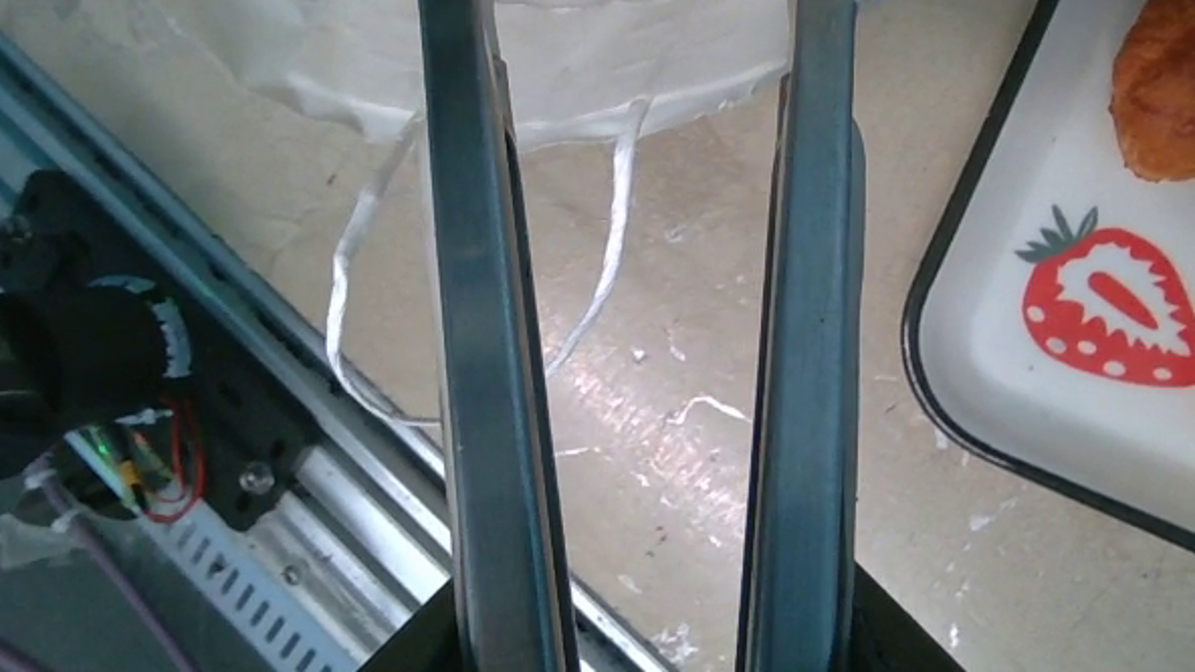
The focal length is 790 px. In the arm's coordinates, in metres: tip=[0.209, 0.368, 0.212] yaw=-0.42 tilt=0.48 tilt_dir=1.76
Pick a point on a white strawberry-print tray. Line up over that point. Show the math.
White strawberry-print tray: at (1074, 297)
Where the gripper would land: (658, 593)
Error right in the picture ≈ 0.083 m
Error up in the picture ≈ 0.025 m
Picture right, in the arm's axes = (cos(yaw), sin(yaw)) = (cos(-0.42), sin(-0.42)) = (0.913, -0.408)
Picture up, in the arm's axes = (-sin(yaw), cos(yaw)) = (0.408, 0.913)
Move = error right · picture right + error up · picture up = 0.083 · (0.913, -0.408) + 0.025 · (0.408, 0.913) = (0.086, -0.011) m
Target = tip + move = (0.209, 0.368) + (0.086, -0.011) = (0.295, 0.357) m
Length of the move = √(0.086² + (-0.011)²) = 0.087 m
Lined up before moving (within 0.02 m)? 0.087 ≥ 0.02, so no
